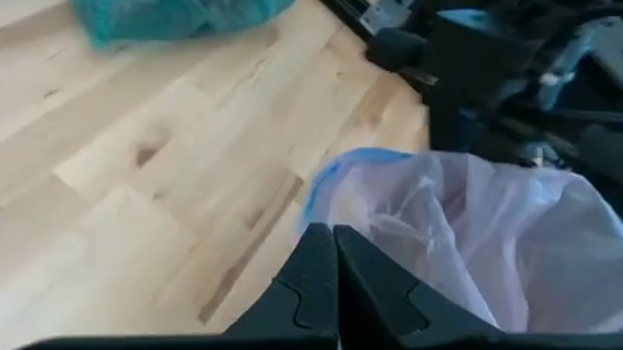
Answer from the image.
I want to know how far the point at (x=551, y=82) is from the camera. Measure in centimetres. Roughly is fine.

25 centimetres

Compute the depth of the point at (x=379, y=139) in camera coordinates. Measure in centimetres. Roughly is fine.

62 centimetres

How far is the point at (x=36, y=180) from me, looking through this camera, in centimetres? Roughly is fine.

34 centimetres

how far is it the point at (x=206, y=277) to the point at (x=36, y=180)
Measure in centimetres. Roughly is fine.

16 centimetres

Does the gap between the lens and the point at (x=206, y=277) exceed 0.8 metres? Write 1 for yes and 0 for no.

0

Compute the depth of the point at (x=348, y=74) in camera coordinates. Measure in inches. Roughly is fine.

26 inches

